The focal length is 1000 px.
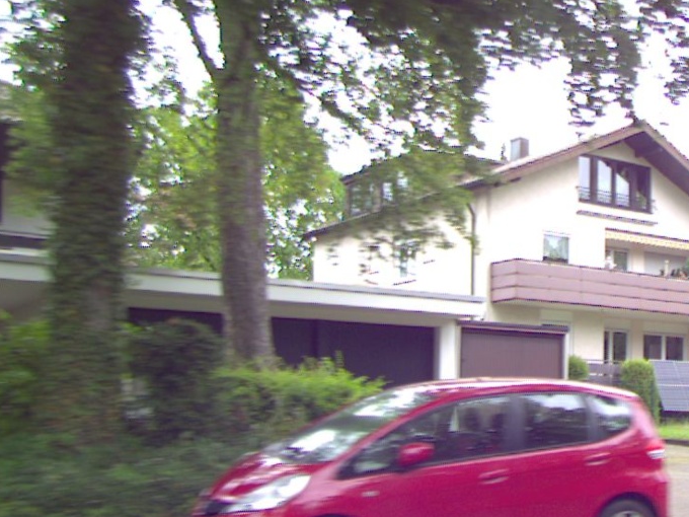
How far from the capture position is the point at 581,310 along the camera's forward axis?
104 feet

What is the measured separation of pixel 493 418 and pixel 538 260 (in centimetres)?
2225

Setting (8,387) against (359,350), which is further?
(359,350)

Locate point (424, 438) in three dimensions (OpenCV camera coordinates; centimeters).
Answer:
(71, 155, 886)

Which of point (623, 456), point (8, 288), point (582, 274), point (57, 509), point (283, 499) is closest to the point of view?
point (283, 499)

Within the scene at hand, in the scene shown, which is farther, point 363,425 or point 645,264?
point 645,264

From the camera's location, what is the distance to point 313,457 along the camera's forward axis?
7.18 metres

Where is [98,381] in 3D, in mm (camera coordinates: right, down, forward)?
(-2201, 1103, 9571)

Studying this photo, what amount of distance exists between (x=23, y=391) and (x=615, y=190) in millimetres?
26999

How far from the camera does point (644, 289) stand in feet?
103

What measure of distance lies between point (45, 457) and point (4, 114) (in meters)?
3.84

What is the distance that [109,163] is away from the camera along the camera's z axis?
9460 mm

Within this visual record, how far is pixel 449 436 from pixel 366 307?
11.5 meters

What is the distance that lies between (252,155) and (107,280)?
659 centimetres

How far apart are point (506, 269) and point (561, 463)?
22109 mm

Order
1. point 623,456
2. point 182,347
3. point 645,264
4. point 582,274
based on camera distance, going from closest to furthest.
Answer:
point 623,456, point 182,347, point 582,274, point 645,264

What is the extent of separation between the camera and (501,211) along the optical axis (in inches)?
1212

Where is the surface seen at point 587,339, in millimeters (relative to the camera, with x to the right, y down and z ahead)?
(7902, 2481, 31847)

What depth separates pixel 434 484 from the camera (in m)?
7.19

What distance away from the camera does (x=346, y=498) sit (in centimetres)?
702

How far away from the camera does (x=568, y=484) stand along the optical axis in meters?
7.56

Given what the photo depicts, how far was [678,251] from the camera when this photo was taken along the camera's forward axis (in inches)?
1400

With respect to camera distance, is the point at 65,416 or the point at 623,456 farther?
the point at 65,416
